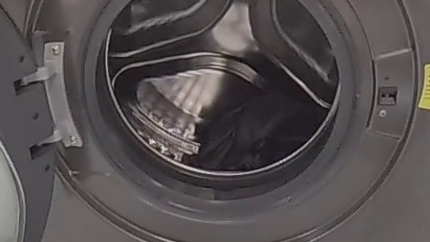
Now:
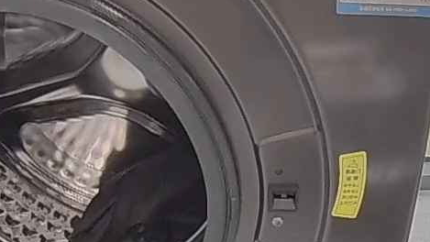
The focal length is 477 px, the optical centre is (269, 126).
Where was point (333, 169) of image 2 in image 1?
[420, 75]
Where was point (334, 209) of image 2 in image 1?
[419, 103]
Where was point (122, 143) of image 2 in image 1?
[226, 92]
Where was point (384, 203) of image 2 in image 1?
out of view
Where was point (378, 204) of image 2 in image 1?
out of view
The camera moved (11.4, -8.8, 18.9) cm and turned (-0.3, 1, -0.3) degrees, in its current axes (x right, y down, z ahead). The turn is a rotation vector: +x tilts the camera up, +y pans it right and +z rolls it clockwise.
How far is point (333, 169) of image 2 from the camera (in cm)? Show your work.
In image 1: (420, 75)
Lens distortion: too large to triangulate
Depth by eye ≈ 32.6 cm
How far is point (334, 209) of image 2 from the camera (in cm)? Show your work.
In image 1: (419, 103)
Lens distortion: small
With the camera's turn undone = (419, 103) rotated by (0.3, -1, 0.3) degrees = (410, 101)
Shift in y = 101 - 209 = -108 px
Pixels from centre = 101 - 126 = -25 px
Depth = (focal length * move down - pixels from centre * move ahead) / shift = (477 * (-8.8) - (-25) * 18.9) / (-108) = (-4197.6 - (-472.5)) / (-108) = -3725.1 / (-108) = 34.5 cm
